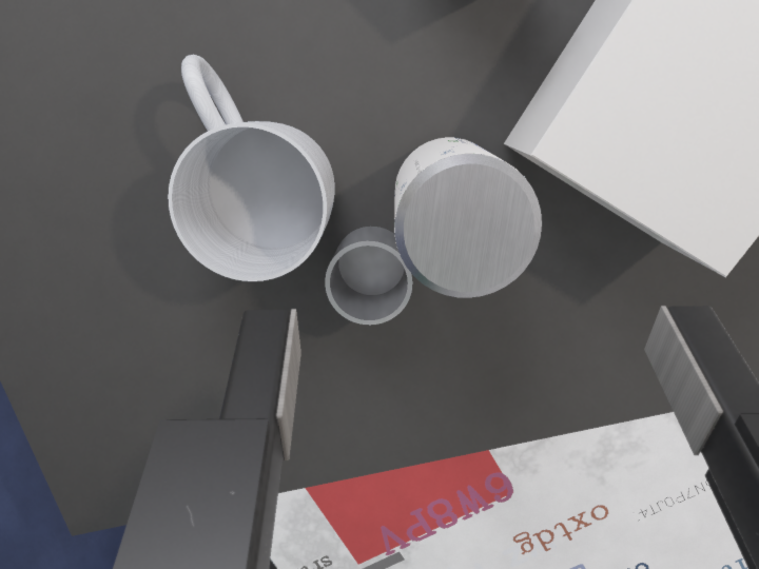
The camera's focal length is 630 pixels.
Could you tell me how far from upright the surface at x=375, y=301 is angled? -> 2 deg
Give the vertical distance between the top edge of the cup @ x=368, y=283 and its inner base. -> 4.6 centimeters
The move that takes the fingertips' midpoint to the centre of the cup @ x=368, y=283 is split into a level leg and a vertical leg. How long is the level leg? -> 5.7 centimeters
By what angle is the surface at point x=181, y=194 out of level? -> 90 deg
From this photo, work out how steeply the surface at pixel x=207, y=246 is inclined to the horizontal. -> 89 deg
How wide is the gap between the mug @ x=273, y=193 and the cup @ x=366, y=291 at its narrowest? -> 1.3 centimeters
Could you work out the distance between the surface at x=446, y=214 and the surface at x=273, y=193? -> 15.1 centimeters
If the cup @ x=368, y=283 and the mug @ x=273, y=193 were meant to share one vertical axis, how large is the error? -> 8.0 centimeters
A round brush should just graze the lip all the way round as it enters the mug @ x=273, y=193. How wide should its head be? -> 7.9 centimeters
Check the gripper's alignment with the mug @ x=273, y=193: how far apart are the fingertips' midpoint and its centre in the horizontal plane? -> 10.0 centimeters
